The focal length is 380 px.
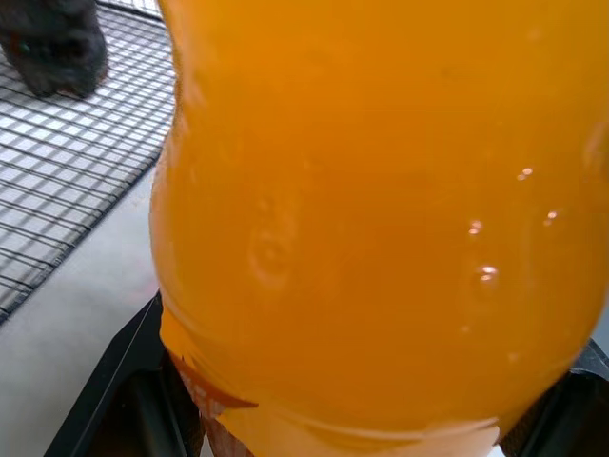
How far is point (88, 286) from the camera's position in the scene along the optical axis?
0.544 feet

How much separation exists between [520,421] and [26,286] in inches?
7.31

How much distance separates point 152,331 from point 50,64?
0.815 ft

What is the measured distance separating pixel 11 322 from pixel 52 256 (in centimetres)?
3.4

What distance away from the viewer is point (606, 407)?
60 mm

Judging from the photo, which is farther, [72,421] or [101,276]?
[101,276]

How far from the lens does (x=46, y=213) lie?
0.189 meters

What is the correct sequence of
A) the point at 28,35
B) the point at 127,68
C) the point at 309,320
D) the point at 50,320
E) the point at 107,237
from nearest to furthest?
1. the point at 309,320
2. the point at 50,320
3. the point at 107,237
4. the point at 28,35
5. the point at 127,68

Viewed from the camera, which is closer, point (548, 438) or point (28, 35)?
point (548, 438)

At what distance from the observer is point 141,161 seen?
22.7 cm

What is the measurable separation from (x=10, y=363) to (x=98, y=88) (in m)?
0.210

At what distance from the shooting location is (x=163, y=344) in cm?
6.1

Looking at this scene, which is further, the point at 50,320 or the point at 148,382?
the point at 50,320

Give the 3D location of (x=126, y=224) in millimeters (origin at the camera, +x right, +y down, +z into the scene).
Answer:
(-92, -3, 193)

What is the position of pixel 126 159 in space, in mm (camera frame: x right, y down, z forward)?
(-108, -43, 226)

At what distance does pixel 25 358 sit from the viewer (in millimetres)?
141

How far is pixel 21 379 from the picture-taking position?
5.33 inches

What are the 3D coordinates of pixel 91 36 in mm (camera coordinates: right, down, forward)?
(-140, -127, 243)

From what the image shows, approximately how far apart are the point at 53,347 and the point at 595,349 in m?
0.171

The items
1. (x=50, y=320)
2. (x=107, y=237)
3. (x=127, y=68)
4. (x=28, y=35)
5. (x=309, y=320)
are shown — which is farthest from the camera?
(x=127, y=68)

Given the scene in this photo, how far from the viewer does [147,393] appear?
2.45 inches

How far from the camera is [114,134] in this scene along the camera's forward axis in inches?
9.46

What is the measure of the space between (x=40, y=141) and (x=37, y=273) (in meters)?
0.102
